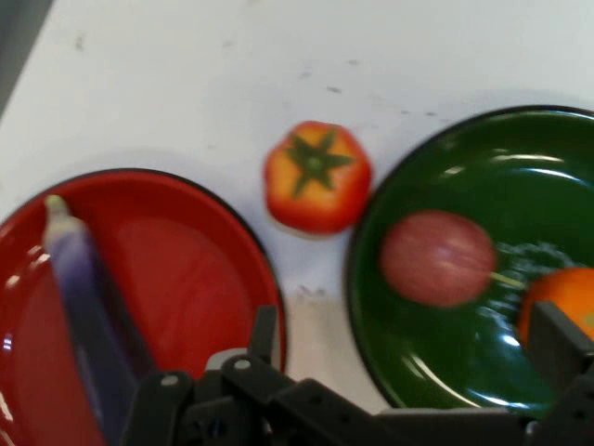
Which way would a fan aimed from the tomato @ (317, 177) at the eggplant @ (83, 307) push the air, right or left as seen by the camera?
left
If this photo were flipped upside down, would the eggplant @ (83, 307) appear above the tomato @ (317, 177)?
yes
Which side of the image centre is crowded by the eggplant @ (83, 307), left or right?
left
